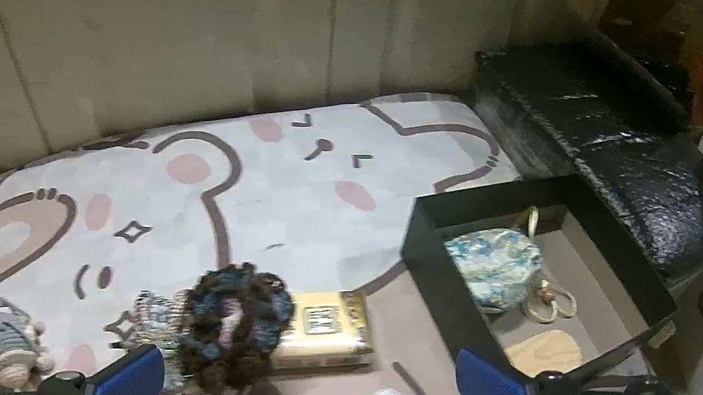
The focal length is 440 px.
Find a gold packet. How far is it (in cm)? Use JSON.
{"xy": [328, 333], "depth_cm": 31.2}
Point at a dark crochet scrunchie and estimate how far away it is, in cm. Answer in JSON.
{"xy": [220, 360], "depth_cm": 27.4}
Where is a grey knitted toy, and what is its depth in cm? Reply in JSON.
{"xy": [9, 346], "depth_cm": 27.7}
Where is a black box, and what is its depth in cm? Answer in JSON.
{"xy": [592, 255], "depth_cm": 38.3}
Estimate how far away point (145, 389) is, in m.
0.120
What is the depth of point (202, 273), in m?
0.372
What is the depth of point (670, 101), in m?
0.395
